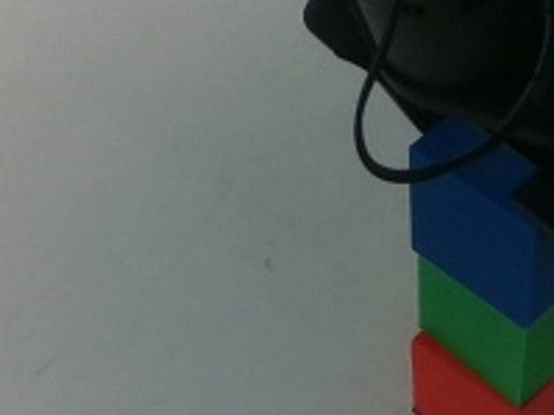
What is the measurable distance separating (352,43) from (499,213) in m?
0.064

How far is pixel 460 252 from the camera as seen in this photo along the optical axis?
39.3 cm

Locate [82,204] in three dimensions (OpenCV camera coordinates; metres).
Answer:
(-0.087, -0.001, 0.572)

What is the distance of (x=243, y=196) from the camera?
56.7 cm

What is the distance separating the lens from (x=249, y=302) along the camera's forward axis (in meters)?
0.529

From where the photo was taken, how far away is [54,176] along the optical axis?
1.913 feet

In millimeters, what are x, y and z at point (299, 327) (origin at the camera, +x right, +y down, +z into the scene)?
(9, 50, 519)

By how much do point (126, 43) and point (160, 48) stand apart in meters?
0.017

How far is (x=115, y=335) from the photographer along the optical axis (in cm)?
52.3

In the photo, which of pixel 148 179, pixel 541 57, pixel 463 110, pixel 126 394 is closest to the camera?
pixel 541 57

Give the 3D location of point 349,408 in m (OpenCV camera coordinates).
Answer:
(0.028, 0.079, 0.491)

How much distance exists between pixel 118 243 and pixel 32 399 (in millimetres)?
84

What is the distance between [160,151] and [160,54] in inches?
2.58

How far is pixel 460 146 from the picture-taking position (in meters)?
0.359

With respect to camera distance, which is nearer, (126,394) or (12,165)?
(126,394)

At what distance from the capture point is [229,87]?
0.614m

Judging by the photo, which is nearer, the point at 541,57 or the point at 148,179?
the point at 541,57

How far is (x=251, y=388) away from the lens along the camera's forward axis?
501 millimetres

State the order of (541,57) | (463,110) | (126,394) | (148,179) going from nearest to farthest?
(541,57), (463,110), (126,394), (148,179)

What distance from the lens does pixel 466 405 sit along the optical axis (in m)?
0.453

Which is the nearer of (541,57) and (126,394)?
(541,57)

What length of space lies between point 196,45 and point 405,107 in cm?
29.9

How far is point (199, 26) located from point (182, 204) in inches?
4.64
